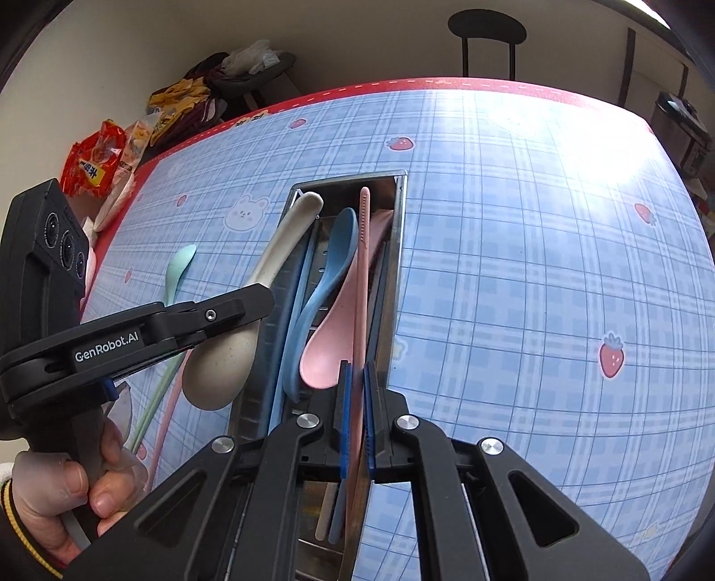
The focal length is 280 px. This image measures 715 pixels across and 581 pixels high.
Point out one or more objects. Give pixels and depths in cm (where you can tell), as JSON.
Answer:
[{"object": "mint spoon", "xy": [177, 272], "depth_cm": 27.0}, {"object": "pink spoon", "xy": [330, 339], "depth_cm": 17.6}, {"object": "stool", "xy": [486, 31]}, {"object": "beige spoon", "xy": [223, 362], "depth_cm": 12.7}, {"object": "pink chopstick", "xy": [362, 267]}, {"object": "blue spoon", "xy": [325, 277], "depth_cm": 19.9}]

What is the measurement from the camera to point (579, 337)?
0.139 m

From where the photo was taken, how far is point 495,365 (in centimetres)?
15.5

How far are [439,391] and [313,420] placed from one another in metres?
0.106

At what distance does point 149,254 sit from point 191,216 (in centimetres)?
10.4

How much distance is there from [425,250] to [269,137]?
309mm

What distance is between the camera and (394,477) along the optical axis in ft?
0.224

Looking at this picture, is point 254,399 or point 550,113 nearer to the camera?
point 254,399

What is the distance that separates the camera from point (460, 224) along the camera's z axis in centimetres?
19.9

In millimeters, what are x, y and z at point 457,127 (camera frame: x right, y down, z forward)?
(112, -186, 243)

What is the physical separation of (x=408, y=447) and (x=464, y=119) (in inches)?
12.58

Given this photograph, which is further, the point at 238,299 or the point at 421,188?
the point at 421,188

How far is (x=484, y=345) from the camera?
0.531ft

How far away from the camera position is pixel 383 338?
5.65 inches

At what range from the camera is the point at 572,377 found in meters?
0.132

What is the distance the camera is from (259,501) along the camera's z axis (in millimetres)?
47

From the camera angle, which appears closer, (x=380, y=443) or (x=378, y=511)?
(x=380, y=443)

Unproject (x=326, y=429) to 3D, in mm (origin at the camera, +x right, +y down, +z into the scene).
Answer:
(-9, 42, 81)
